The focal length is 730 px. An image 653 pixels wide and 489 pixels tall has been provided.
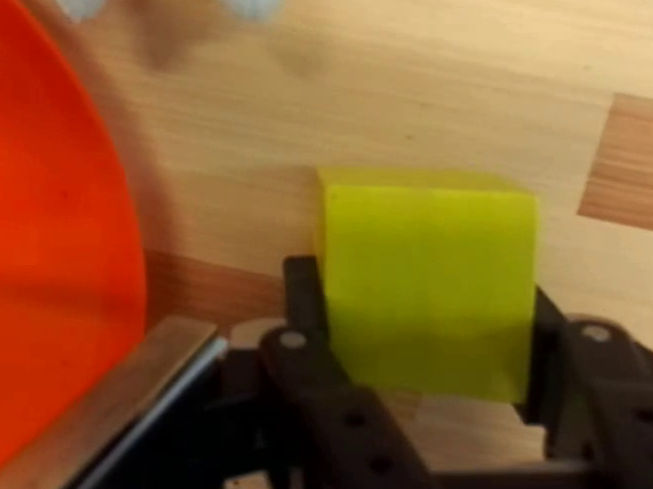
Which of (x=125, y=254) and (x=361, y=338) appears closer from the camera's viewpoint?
(x=361, y=338)

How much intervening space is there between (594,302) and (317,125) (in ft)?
0.26

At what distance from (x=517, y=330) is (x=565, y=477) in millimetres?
46

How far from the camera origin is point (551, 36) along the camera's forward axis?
16.7 centimetres

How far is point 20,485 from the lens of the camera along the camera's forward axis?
89 mm

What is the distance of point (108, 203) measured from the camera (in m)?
0.17

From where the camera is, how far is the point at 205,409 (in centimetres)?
11.4

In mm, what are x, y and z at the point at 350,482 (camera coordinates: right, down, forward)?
(3, 27, 85)

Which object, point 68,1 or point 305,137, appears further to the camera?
point 305,137

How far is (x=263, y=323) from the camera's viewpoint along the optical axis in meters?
0.15

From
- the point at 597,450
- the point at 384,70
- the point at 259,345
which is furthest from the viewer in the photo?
the point at 384,70

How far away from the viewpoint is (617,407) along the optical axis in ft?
0.33

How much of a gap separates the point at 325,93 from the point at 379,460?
102 mm

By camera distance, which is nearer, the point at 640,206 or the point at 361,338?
the point at 361,338

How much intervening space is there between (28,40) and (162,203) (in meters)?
0.05

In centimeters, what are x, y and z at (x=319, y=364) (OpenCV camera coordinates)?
(-0.1, 1.9, 11.8)

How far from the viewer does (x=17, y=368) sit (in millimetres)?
186

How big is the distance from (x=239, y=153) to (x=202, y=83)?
19 millimetres

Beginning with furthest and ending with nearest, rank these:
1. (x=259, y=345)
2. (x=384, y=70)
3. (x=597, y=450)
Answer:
1. (x=384, y=70)
2. (x=259, y=345)
3. (x=597, y=450)

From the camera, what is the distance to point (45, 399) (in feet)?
0.61

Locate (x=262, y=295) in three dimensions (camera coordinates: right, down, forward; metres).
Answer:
(-0.016, 0.013, 0.184)

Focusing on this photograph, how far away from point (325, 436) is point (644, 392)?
0.152ft

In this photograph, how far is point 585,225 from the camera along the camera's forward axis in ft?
0.58
